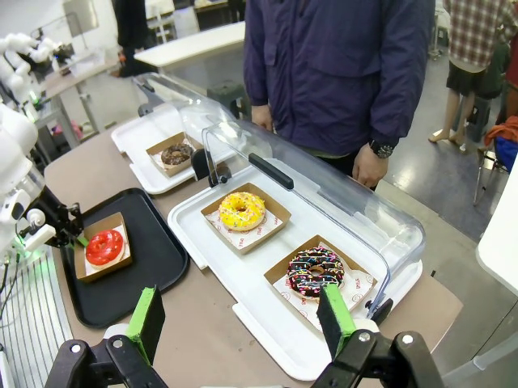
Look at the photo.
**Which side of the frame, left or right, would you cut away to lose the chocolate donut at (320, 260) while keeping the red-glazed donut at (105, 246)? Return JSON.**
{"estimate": "right"}

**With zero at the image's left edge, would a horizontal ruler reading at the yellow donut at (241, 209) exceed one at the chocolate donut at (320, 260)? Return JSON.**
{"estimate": "no"}

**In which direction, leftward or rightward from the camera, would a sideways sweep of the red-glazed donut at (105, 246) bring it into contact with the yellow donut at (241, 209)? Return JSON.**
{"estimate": "rightward"}

